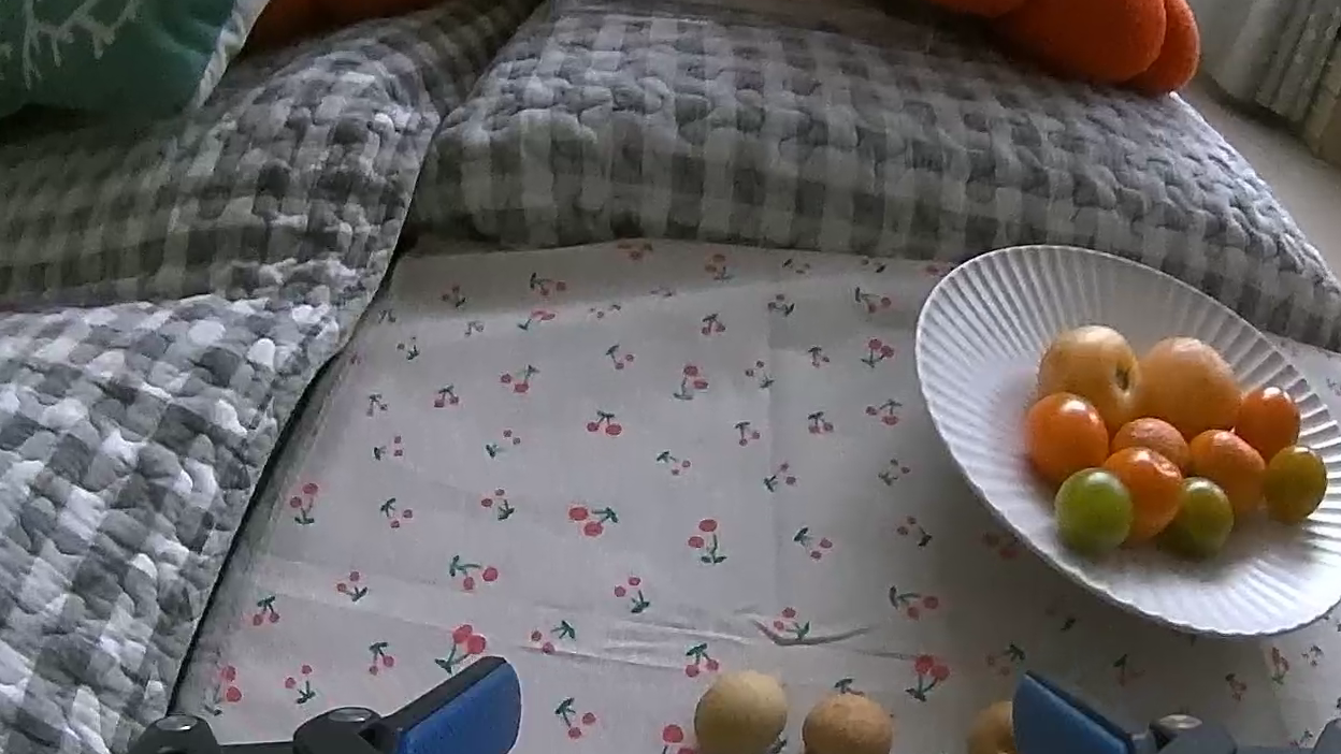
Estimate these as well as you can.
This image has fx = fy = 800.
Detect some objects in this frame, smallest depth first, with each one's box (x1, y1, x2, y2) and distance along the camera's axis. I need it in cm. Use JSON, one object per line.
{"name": "green tomato", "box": [1054, 468, 1133, 553], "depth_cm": 24.5}
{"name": "orange tomato", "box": [1104, 446, 1183, 541], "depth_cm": 25.8}
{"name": "green tomato", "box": [1162, 477, 1235, 557], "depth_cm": 26.6}
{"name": "orange tomato", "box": [1024, 393, 1109, 487], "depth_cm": 27.8}
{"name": "orange tomato", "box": [1191, 430, 1266, 518], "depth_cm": 28.1}
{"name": "orange tomato", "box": [1112, 417, 1189, 472], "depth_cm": 28.5}
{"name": "orange tomato", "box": [1232, 387, 1301, 461], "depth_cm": 29.6}

